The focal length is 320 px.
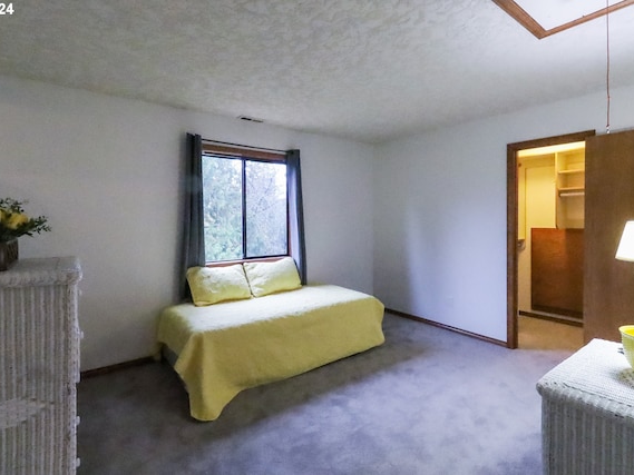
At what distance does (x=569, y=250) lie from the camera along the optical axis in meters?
4.20

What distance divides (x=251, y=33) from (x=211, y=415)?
2.40 meters

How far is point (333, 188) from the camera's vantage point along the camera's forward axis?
170 inches

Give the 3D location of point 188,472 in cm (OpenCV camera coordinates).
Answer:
(-67, 123, 170)

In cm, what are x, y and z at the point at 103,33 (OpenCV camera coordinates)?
(-123, -117, 187)

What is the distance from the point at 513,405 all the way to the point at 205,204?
316 cm

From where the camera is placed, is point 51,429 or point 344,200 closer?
point 51,429

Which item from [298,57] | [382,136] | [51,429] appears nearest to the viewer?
[51,429]

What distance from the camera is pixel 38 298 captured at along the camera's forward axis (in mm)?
1061

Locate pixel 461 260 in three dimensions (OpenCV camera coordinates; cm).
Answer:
(166, 27, 370)

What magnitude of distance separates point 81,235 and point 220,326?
142cm

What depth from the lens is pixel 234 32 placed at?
1.87 meters

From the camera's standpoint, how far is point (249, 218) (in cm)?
368

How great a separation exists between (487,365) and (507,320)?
2.18 ft

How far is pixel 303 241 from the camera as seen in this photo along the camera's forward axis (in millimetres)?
3853

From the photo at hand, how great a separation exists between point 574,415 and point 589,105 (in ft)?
9.16

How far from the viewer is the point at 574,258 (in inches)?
164

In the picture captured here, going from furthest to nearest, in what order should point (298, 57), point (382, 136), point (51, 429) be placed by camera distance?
point (382, 136)
point (298, 57)
point (51, 429)

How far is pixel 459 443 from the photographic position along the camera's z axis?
6.21 feet

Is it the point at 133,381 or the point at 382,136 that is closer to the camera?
the point at 133,381

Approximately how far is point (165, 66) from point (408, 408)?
2.92m

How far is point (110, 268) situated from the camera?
2.83 meters
